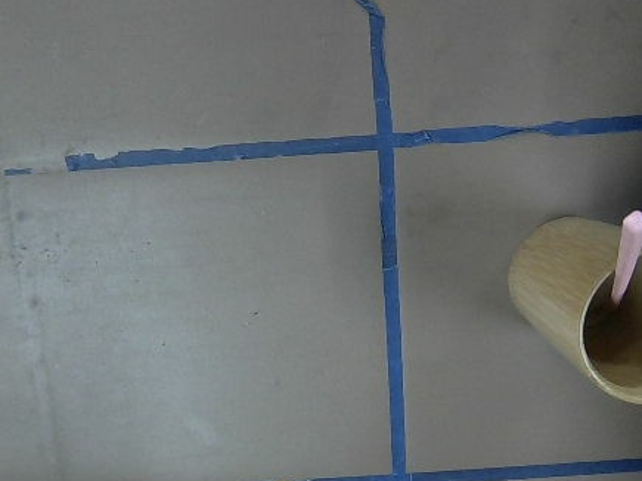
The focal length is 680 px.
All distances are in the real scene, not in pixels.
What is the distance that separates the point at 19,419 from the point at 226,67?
28.4cm

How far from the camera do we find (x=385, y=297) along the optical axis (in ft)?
1.516

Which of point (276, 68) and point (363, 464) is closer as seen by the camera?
point (276, 68)

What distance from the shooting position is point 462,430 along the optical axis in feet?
1.563

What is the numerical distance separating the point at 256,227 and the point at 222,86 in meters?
0.094

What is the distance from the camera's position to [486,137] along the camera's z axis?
44.5cm

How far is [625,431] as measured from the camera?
0.476m

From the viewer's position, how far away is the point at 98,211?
1.492ft

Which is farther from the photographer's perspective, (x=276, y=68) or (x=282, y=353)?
(x=282, y=353)

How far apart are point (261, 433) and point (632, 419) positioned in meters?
0.262

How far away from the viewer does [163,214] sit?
45.4 cm

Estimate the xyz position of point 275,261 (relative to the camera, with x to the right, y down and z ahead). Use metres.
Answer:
(-0.031, 0.014, 0.459)

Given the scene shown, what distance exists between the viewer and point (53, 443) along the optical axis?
1.576ft

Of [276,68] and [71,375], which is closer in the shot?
[276,68]

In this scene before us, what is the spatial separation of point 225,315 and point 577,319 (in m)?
0.233

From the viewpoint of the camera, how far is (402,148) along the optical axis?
17.58 inches

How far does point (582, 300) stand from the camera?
1.102 ft

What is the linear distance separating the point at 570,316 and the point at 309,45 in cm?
23.0

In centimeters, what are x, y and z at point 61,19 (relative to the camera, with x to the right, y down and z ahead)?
(-16.3, -13.9, 43.6)

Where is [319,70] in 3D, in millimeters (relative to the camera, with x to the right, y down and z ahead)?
(-1, -109, 440)

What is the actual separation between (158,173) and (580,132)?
0.276m
